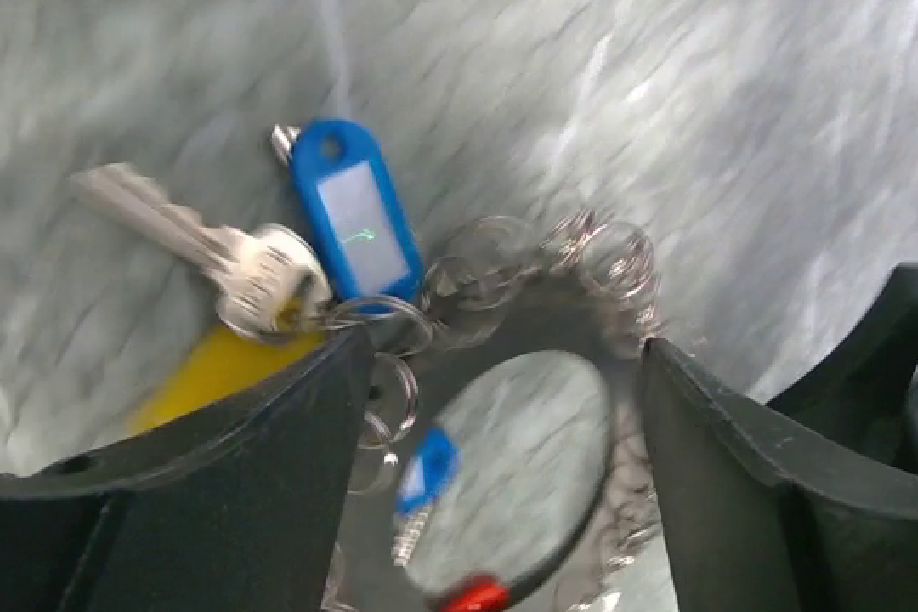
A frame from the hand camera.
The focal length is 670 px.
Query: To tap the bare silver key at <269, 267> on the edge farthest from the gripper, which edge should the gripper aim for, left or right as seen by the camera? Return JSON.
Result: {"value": "left"}
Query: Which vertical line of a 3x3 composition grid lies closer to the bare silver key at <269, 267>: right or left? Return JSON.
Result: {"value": "left"}
